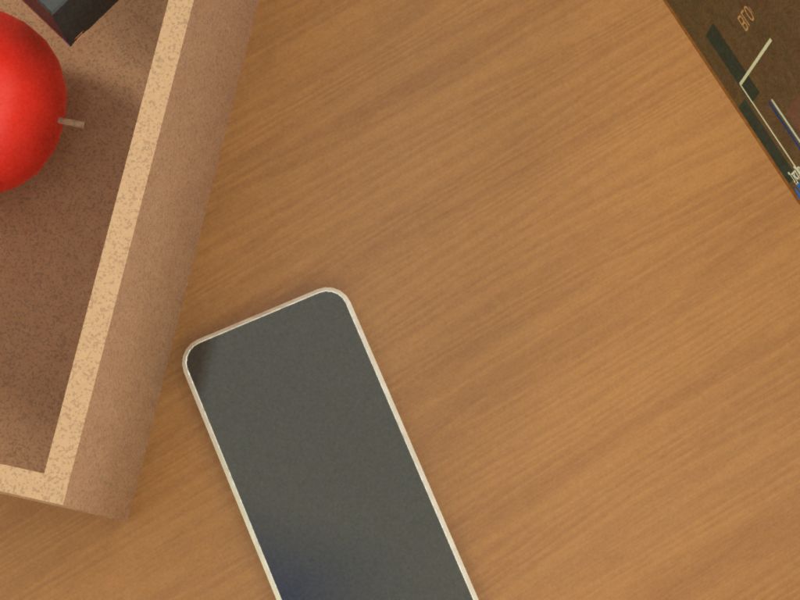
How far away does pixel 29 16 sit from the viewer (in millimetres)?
636

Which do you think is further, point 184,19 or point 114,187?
point 114,187

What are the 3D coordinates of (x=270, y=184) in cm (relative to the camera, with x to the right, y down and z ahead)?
(-5.2, -4.7, 62.7)

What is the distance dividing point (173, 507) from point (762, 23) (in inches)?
29.47

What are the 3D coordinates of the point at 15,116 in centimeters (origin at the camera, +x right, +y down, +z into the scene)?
(-14.1, -6.7, 56.6)

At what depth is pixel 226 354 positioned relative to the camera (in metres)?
0.605

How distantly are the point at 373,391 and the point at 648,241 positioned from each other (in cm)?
12.7

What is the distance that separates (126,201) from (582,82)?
0.718ft

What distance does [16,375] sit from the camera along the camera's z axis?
0.609m

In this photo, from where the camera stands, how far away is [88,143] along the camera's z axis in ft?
2.055

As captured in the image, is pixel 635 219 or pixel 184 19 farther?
pixel 635 219

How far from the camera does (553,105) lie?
24.93 inches

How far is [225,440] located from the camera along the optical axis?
0.599 meters

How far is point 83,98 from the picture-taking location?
0.630m

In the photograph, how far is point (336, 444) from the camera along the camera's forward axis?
59.9cm

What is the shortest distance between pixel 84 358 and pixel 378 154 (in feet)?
0.598

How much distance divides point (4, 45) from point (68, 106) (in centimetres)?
6.5

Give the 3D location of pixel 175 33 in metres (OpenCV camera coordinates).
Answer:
(-0.074, -0.088, 0.512)

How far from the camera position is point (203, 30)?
54.1 cm

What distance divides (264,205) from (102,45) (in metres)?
0.094
